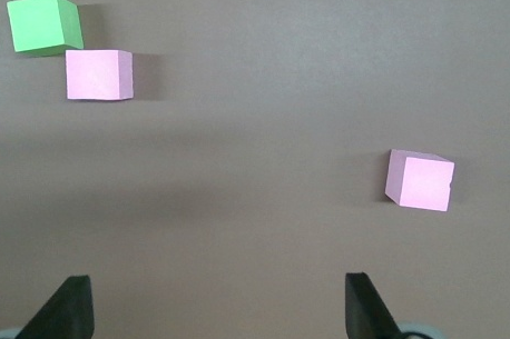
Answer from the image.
(1) What does the pink block at pixel (418, 176) measure across, in centimetres?
Solution: 7.6 cm
(2) How far back from the lens is the green block at pixel (43, 21), in centimetres?
Solution: 50.6 cm
(3) How far apart are the pink block at pixel (418, 176) and the green block at pixel (43, 21) in real space, point to point, in centimetres?
Solution: 48.3 cm
(4) Compute the depth of the pink block at pixel (418, 176) in camera coordinates. Report lengths in centimetres.
Solution: 51.9 cm
